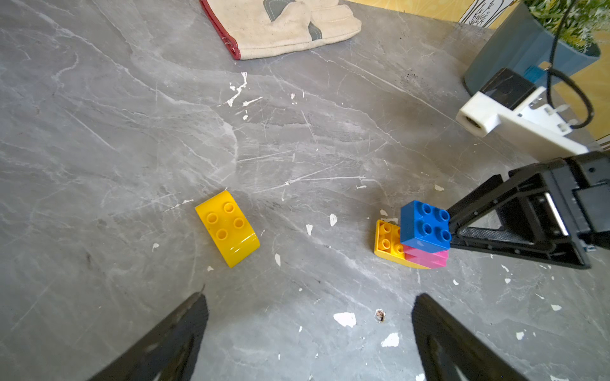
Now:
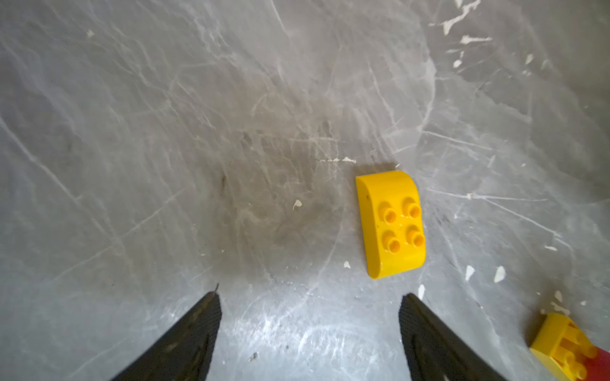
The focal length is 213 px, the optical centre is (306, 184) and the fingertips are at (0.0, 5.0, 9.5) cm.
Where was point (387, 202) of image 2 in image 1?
[210, 211]
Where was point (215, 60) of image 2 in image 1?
[64, 186]
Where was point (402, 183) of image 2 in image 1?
[221, 195]
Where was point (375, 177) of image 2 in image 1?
[205, 202]
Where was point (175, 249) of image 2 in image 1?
[55, 325]
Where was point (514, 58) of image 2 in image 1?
[283, 99]
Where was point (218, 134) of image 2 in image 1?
[77, 229]
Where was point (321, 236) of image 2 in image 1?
[182, 259]
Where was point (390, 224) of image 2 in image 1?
[213, 222]
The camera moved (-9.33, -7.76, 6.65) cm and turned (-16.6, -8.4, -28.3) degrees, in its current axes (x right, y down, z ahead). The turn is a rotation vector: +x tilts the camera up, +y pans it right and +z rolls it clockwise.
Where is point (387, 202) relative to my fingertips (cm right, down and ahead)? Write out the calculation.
In image 1: (210, 211)
Lens distortion: small
With the camera's turn undone = (210, 211) rotated by (16.6, 8.4, 28.3) degrees = (256, 111)
Disparity in x = 256 - 387 = -131 px
Pixels from centre = 256 - 306 = -50 px
Depth = (focal length × move right - pixels from centre × move ahead) / disparity = (213 × (-9.33) - (-50) × 6.65) / (-131) = (-1987.29 - (-332.5)) / (-131) = -1654.79 / (-131) = 12.6 cm
Right of the camera = (x - centre x) × depth / focal length = (387 - 306) × 12.6 / 213 = 4.8 cm
Down from the camera = (y - centre y) × depth / focal length = (202 - 184) × 12.6 / 213 = 1.1 cm
From the fingertips = (right, down, depth) - fingertips = (4.8, 1.1, 12.6) - (0.0, 5.0, 9.5) = (4.8, -3.9, 3.1) cm
If I closed now, would that point be between the fingertips? no
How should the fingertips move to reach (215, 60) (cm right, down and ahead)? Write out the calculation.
In image 1: (64, 186)
Lens distortion: small
With the camera's turn undone = (64, 186) rotated by (16.6, 8.4, 28.3) degrees = (143, 22)
Disparity in x = 143 - 215 = -72 px
Pixels from centre = 143 - 306 = -163 px
Depth = (focal length × move right - pixels from centre × move ahead) / disparity = (213 × (-9.33) - (-163) × 6.65) / (-72) = (-1987.29 - (-1083.95)) / (-72) = -903.34 / (-72) = 12.5 cm
Right of the camera ≈ -5.4 cm
Down from the camera ≈ -6.8 cm
From the fingertips = (right, down, depth) - fingertips = (-5.4, -6.8, 12.5) - (0.0, 5.0, 9.5) = (-5.4, -11.8, 3.0) cm
If I closed now, would that point be between the fingertips? no
